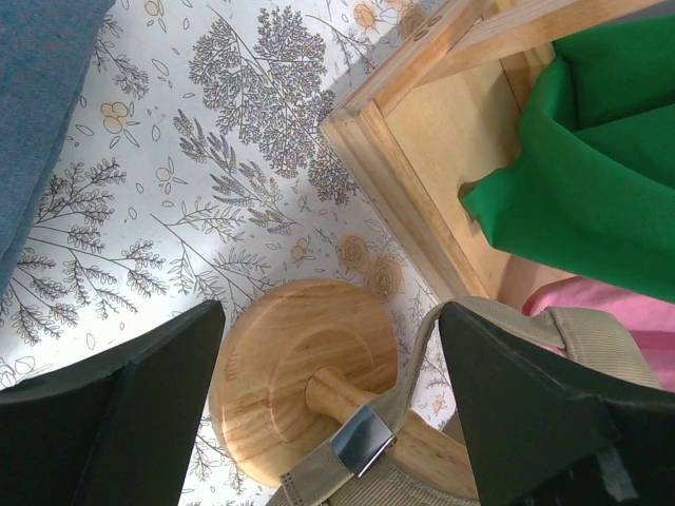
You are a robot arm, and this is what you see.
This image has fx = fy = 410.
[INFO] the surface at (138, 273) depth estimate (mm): 241
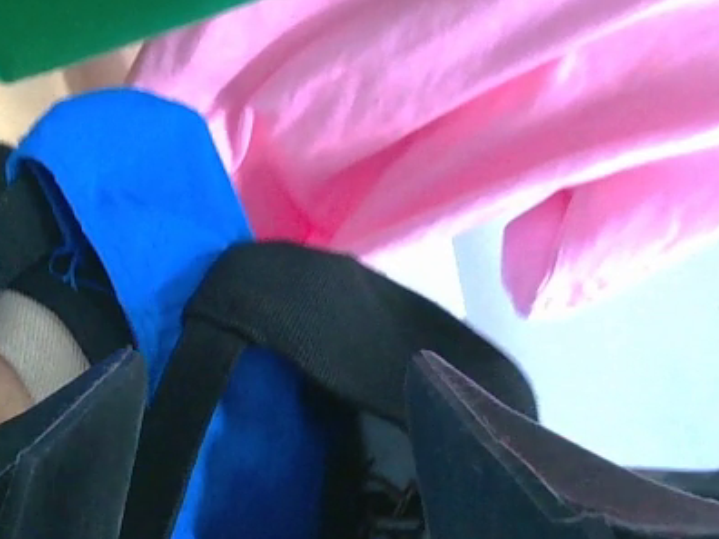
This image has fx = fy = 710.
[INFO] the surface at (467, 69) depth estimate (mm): 411
